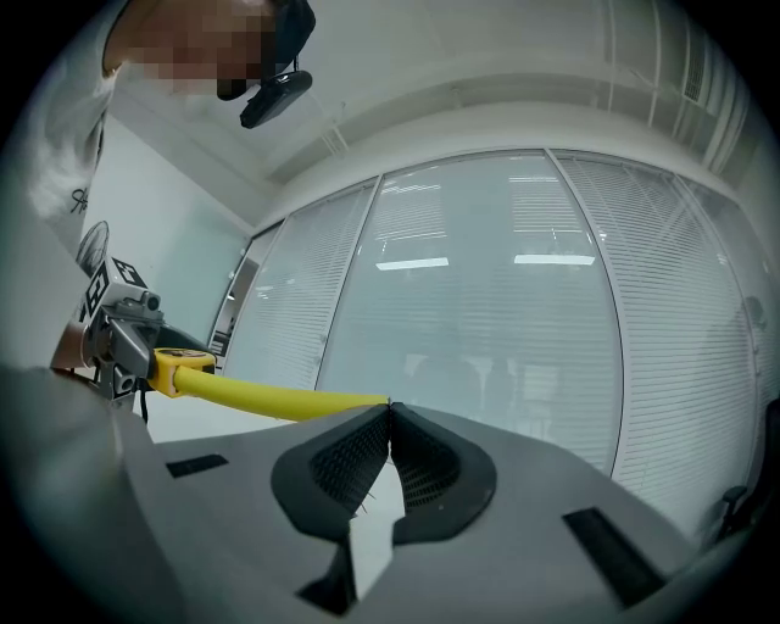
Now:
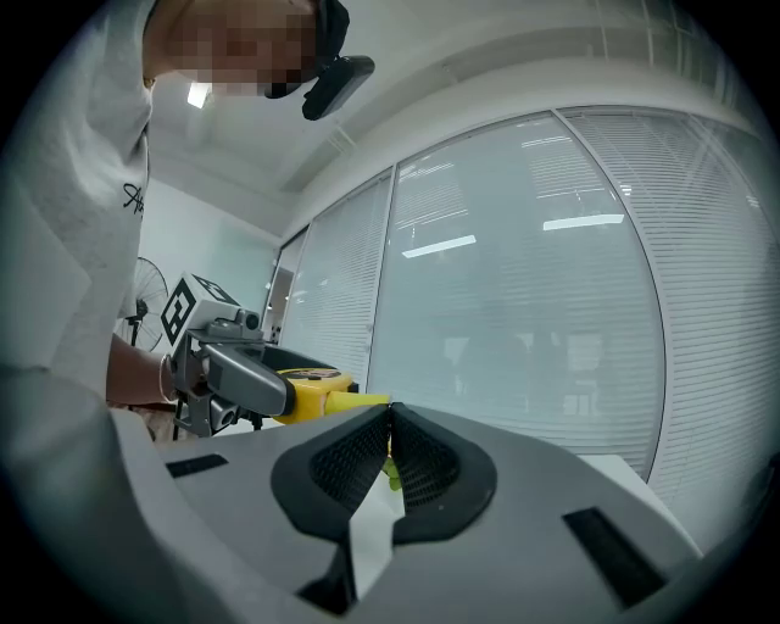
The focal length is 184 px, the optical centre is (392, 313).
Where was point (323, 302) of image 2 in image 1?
[283, 303]
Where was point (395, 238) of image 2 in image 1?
[366, 248]
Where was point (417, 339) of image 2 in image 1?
[372, 356]
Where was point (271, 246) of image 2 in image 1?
[242, 235]
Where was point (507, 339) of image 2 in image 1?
[464, 368]
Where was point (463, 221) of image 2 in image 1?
[439, 242]
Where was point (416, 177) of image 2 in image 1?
[398, 191]
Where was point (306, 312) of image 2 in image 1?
[264, 310]
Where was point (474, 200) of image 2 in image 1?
[451, 223]
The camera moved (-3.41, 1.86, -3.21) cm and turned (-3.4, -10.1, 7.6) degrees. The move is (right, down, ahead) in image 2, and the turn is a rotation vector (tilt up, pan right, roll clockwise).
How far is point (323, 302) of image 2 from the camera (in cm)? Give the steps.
Match in image 1: (283, 303)
Lens distortion: too large to triangulate
Depth by eye ~ 117.6 cm
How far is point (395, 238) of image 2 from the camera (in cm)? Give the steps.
Match in image 1: (366, 248)
Lens distortion: small
With the camera's turn undone = (366, 248) rotated by (3.4, 10.1, -7.6) degrees = (389, 238)
Parallax in x = 389 - 395 = -6 px, too small to triangulate
Depth by eye ~ 92.6 cm
